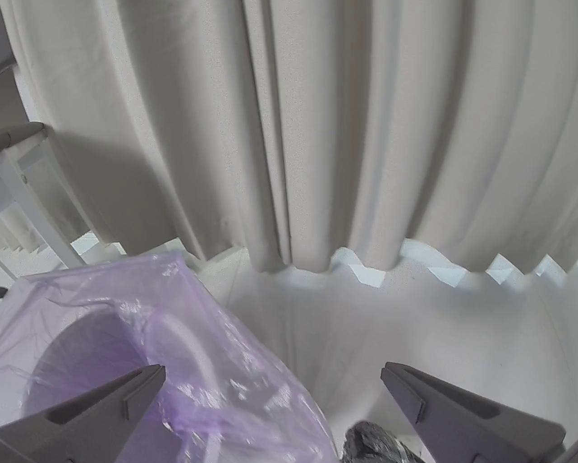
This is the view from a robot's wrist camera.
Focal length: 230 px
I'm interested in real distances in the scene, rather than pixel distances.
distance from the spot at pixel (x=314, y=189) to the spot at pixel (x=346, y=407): 0.354 meters.
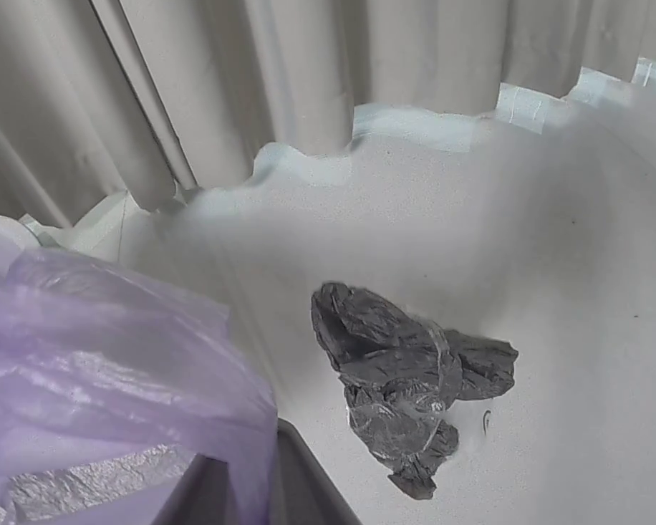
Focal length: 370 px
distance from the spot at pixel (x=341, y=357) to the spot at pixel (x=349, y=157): 0.409 meters.
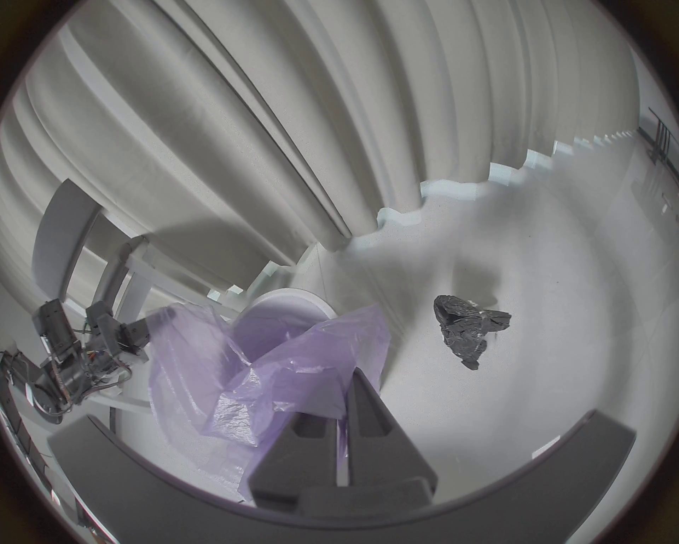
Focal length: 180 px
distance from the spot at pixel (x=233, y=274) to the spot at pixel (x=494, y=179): 0.944 meters.
